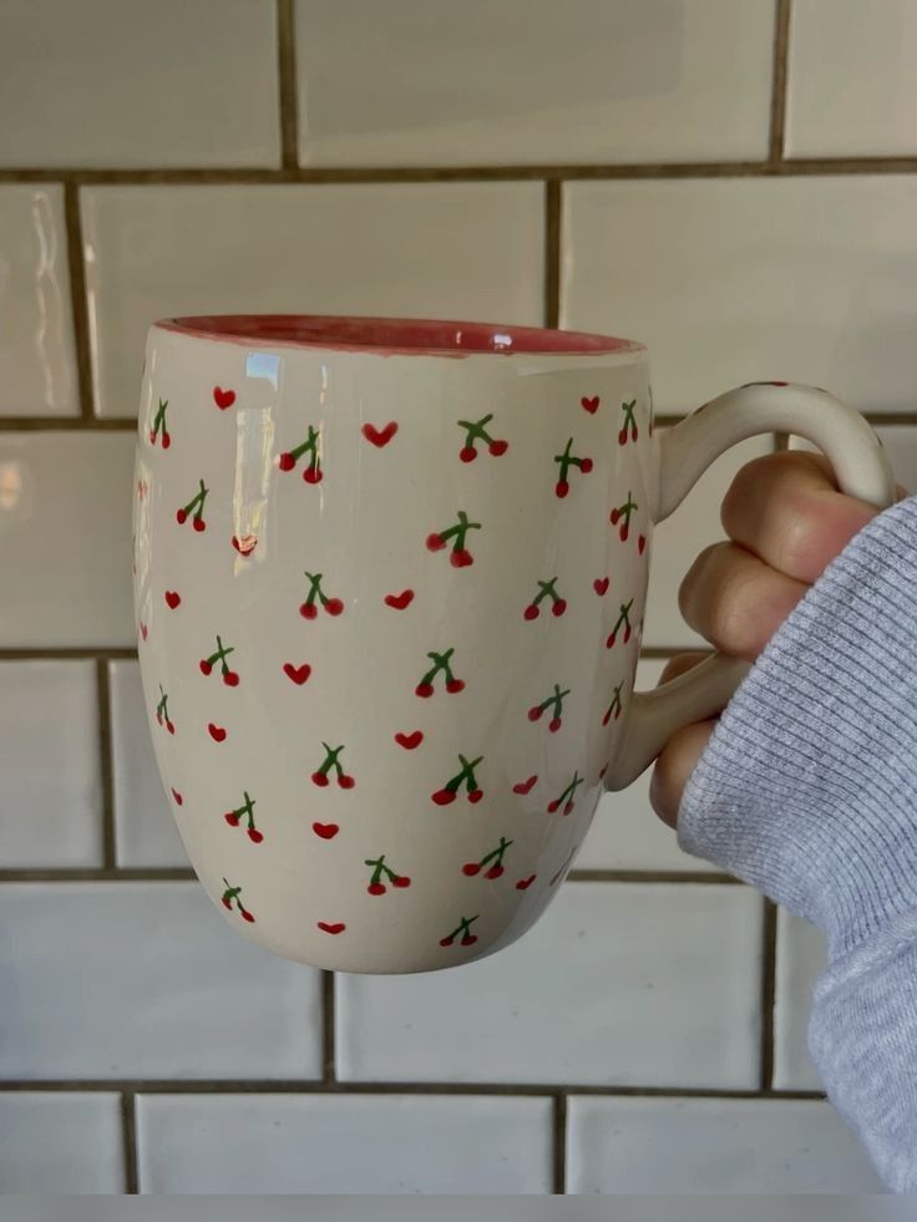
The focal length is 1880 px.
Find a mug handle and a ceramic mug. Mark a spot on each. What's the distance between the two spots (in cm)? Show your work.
Mug handle: pixel (677, 483), depth ≈ 39.0 cm
Ceramic mug: pixel (415, 609), depth ≈ 35.0 cm
Difference across the image ≈ 5.9 cm
Depth difference = 39.0 − 35.0 = 4.0 cm
Total distance = √(difference across the image² + depth difference²) = √(5.9² + 4.0²) = 7.1 cm
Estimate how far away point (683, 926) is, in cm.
53.8
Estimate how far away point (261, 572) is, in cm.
35.3
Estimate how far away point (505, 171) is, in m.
0.48
